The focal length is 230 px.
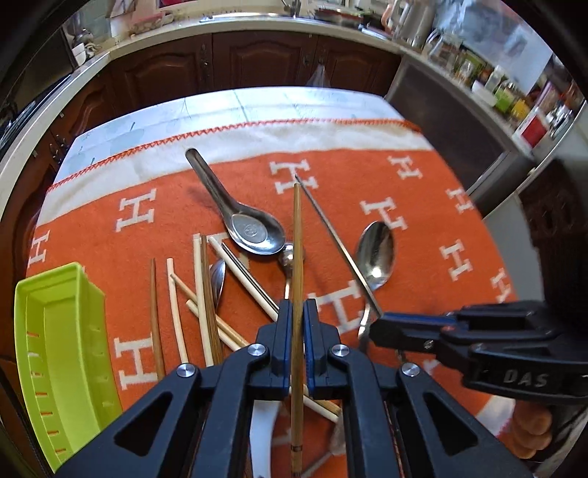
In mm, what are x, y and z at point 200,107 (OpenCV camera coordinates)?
(-150, -232, 291)

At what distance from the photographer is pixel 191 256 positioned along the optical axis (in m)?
0.181

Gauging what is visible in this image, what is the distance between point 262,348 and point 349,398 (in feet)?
0.125

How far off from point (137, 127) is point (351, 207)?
1.130 ft

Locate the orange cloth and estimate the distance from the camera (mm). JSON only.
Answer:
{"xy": [423, 206], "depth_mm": 252}

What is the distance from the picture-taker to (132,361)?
0.133 meters

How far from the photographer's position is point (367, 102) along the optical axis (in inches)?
14.87

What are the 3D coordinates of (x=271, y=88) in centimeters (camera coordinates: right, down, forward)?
(-4.0, -30.2, 34.3)

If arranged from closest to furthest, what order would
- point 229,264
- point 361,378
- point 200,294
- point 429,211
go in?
point 361,378 → point 200,294 → point 229,264 → point 429,211

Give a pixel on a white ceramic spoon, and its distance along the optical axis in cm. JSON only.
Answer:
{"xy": [263, 427], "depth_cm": 12.3}

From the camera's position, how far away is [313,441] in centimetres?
12.8

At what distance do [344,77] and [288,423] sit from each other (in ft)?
3.353

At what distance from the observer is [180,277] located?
0.172 metres

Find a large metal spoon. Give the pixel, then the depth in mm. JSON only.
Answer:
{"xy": [377, 254], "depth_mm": 192}

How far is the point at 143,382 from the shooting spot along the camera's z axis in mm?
127

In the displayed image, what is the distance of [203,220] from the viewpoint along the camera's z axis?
0.197m

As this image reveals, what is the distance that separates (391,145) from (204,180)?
28.1 centimetres

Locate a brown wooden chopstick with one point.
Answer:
[297, 257]

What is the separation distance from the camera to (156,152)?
22.9 centimetres

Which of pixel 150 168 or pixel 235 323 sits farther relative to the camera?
pixel 150 168

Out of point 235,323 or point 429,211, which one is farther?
point 429,211
